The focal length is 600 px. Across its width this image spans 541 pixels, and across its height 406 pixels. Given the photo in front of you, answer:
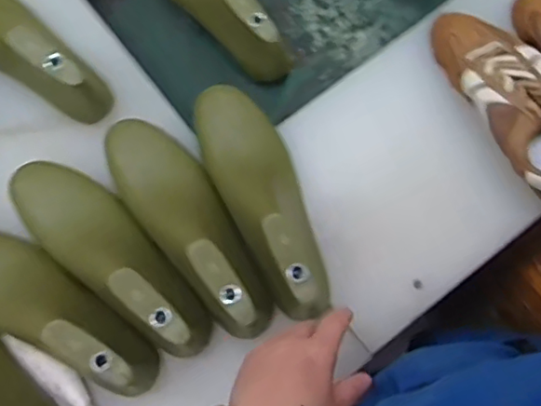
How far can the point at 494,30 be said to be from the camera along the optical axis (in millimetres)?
632

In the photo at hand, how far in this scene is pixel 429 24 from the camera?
2.198 feet

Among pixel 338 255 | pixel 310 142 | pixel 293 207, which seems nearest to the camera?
pixel 293 207

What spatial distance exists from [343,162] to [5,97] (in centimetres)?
37.7

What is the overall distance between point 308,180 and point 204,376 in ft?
0.79

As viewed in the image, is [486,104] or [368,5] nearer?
[486,104]

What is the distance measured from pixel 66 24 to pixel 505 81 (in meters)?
0.48

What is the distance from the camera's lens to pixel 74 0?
0.69m

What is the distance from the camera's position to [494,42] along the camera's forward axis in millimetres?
614

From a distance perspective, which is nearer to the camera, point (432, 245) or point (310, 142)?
point (432, 245)

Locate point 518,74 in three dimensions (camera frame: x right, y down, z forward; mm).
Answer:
(247, -129, 593)

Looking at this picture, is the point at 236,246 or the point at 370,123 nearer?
the point at 236,246

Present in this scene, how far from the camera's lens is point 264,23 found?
63.3cm

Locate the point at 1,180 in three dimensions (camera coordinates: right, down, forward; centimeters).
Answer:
(-28.5, -2.4, 63.3)

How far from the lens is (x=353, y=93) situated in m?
0.69

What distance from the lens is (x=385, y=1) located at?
73.1 cm

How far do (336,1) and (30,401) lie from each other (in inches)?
22.06

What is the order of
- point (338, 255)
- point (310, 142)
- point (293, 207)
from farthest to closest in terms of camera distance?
point (310, 142), point (338, 255), point (293, 207)

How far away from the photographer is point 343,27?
725 mm

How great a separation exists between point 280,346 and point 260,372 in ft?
0.09

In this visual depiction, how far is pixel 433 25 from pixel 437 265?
0.26 m

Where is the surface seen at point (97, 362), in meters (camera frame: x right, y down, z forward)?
(-0.146, 0.135, 0.503)

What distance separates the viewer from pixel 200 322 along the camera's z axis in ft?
1.81
